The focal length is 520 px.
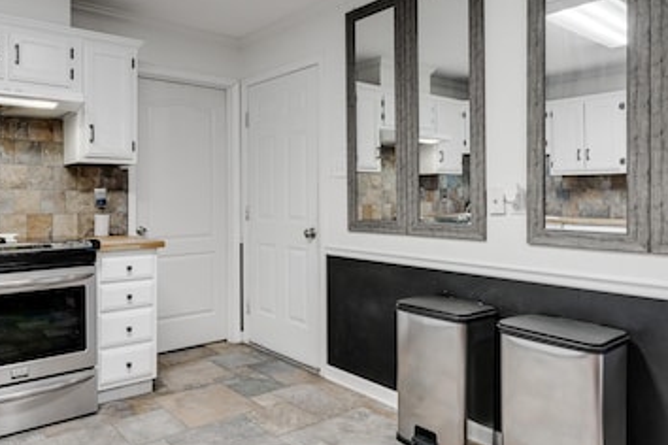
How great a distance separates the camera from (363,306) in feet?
11.3

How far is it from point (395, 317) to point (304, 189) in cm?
115

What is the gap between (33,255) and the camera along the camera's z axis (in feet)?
8.49

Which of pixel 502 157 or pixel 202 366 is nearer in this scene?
pixel 502 157

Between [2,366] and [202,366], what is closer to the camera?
[2,366]

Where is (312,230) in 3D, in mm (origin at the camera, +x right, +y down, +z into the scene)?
(-181, 58, 3771)

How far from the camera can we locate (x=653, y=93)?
7.58 ft

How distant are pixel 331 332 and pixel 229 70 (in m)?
2.31

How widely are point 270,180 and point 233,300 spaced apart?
3.66ft

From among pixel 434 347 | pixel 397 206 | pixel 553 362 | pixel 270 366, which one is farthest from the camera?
pixel 270 366

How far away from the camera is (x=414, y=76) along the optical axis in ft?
10.4

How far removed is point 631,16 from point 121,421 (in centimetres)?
312

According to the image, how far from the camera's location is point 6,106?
9.22 feet

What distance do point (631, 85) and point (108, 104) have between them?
279 cm

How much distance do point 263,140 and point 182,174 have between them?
0.71 meters

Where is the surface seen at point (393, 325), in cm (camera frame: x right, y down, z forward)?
(32, 61, 326)

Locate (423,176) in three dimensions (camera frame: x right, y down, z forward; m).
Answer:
(0.48, -0.27, 3.13)

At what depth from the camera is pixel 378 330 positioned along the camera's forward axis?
3.35 metres

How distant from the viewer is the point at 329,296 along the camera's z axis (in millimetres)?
3676

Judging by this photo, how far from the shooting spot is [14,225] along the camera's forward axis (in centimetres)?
310

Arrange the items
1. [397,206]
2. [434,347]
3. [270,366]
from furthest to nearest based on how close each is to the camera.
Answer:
1. [270,366]
2. [397,206]
3. [434,347]

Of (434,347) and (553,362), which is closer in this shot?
(553,362)

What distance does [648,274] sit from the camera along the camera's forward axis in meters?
2.35
